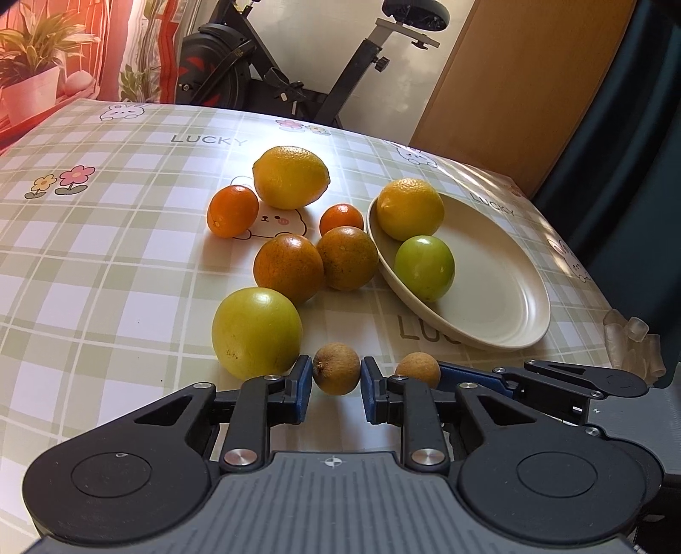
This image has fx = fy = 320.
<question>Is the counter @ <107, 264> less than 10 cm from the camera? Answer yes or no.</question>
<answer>no</answer>
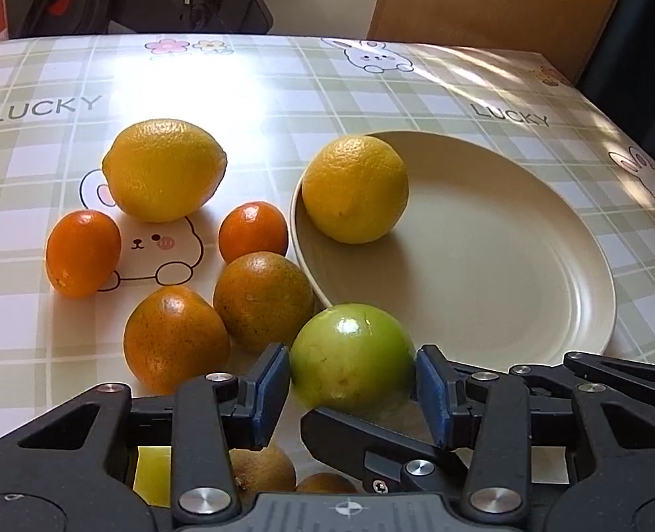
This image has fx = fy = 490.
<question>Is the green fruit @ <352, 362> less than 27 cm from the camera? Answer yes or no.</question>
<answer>yes</answer>
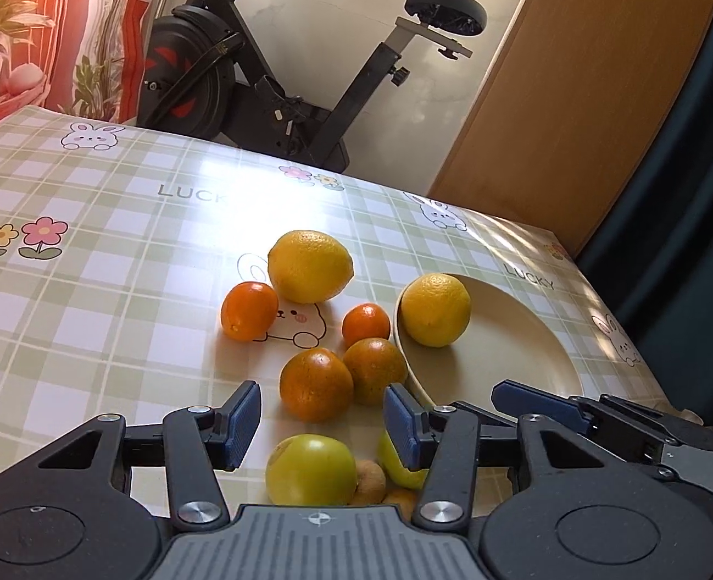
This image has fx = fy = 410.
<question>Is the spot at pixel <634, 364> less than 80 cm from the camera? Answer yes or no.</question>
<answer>yes</answer>
